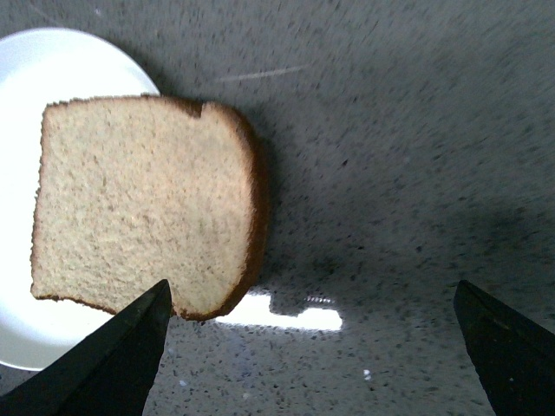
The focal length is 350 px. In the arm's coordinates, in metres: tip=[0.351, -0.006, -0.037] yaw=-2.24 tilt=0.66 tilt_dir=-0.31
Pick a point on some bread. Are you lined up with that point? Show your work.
Bread: at (153, 192)
Going straight down, the gripper lands at: (330, 270)
Offset right in the image ≈ -0.076 m
Offset up in the image ≈ 0.034 m
Image right, in the arm's axes = (cos(yaw), sin(yaw)) = (cos(-2.24), sin(-2.24)) = (-0.620, -0.784)
Image up, in the arm's axes = (-sin(yaw), cos(yaw)) = (0.784, -0.620)
Move = offset right * image right + offset up * image up = -0.076 * (-0.620, -0.784) + 0.034 * (0.784, -0.620) = (0.074, 0.039) m
Goal = tip + move = (0.351, -0.006) + (0.074, 0.039) = (0.425, 0.033) m
Length of the move = sqrt(0.074^2 + 0.039^2) = 0.084 m
Lined up (within 0.02 m)? 0.084 >= 0.02, so no
